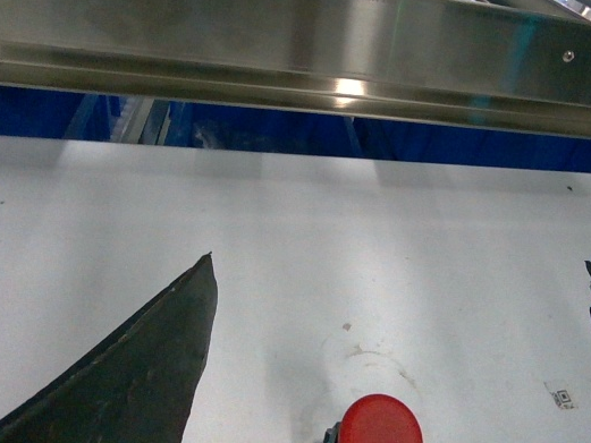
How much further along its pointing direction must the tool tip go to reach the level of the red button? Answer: 4.5 centimetres.
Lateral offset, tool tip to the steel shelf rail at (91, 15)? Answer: Left: 16.3 centimetres.
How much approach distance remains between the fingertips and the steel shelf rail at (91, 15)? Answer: 20.6 centimetres.
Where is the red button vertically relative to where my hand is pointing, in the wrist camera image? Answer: Down: 12.3 centimetres.
